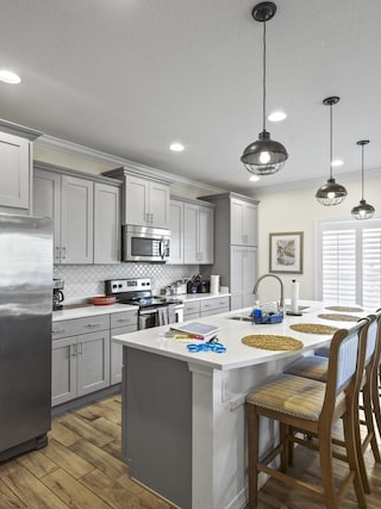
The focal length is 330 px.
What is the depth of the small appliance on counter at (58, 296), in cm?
349.0
